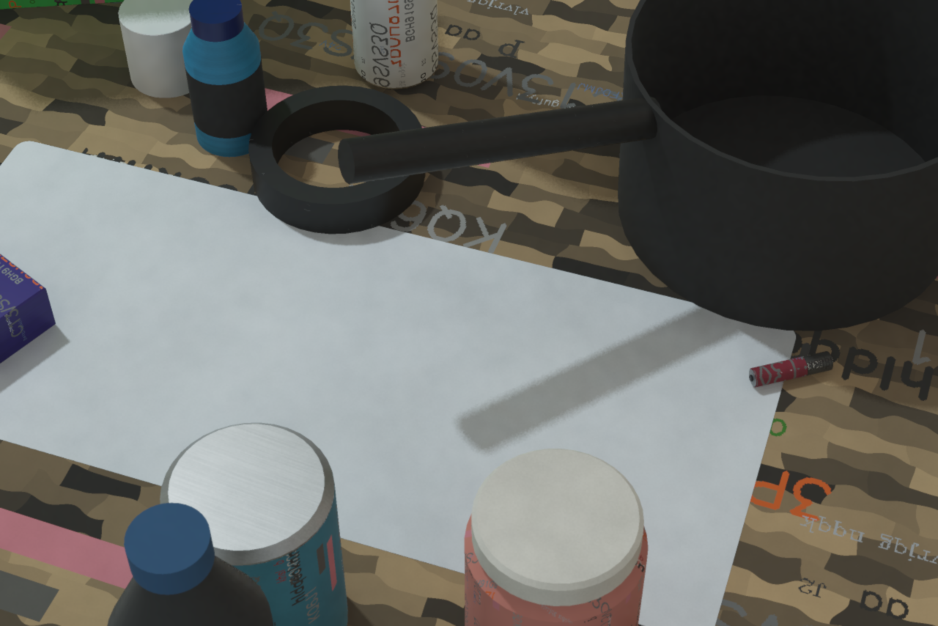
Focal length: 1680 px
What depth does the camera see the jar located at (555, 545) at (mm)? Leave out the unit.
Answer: 663
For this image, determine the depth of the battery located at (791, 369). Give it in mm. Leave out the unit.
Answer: 883
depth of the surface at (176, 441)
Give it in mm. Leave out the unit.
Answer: 864
